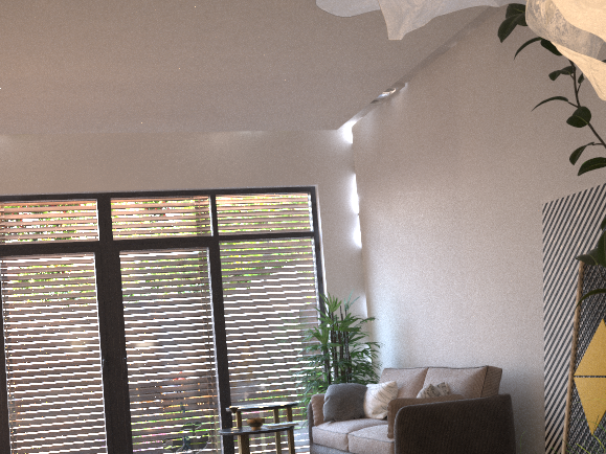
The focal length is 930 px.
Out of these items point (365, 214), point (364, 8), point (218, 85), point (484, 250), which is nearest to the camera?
point (364, 8)

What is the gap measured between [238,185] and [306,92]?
5.90 feet

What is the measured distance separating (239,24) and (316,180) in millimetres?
3699

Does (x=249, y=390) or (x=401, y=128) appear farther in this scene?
(x=249, y=390)

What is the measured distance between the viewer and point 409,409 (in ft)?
21.1

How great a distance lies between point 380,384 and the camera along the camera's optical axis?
8081 mm

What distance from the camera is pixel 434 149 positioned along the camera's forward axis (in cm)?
824

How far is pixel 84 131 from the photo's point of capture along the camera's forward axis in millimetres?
9036

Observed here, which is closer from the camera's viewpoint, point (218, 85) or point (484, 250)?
point (484, 250)

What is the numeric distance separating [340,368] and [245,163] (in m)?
2.42

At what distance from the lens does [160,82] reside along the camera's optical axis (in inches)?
303

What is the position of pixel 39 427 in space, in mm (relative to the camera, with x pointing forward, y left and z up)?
(9054, 2621, -1989)

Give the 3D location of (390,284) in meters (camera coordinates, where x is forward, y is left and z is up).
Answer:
(9.33, -0.88, -0.58)

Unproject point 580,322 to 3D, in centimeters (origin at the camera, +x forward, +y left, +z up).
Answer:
(587, -175, -61)

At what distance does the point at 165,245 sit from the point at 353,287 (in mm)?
2060

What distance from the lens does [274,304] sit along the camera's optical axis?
32.5 ft

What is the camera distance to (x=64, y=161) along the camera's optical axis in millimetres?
9361

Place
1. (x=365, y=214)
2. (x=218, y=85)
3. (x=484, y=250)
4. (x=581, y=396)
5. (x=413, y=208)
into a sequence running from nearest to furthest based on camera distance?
(x=581, y=396)
(x=484, y=250)
(x=218, y=85)
(x=413, y=208)
(x=365, y=214)

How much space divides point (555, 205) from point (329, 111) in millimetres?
3215

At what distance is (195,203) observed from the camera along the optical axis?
32.3ft

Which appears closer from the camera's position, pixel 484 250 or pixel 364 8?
pixel 364 8

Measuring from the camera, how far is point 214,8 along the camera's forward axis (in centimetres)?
622

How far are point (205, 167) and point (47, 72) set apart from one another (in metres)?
2.78
